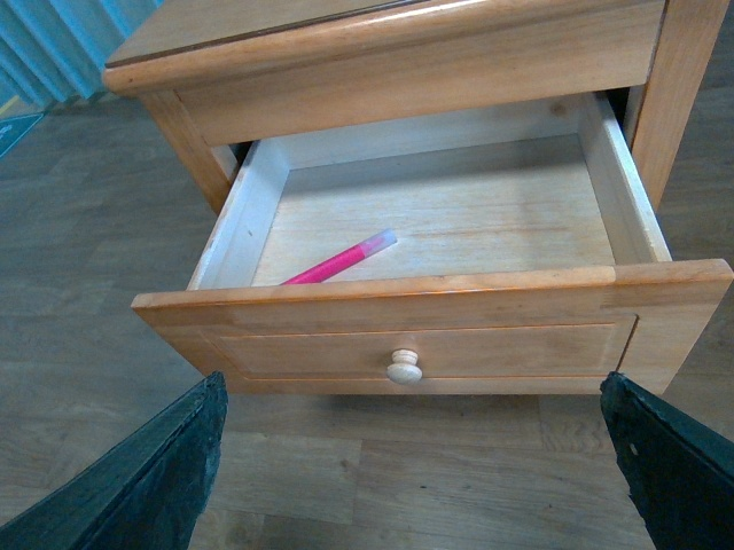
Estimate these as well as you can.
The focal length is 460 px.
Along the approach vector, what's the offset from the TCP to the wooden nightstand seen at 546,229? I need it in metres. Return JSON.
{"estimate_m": 0.305}
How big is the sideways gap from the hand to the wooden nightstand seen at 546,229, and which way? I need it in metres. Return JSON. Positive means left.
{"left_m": -0.152}
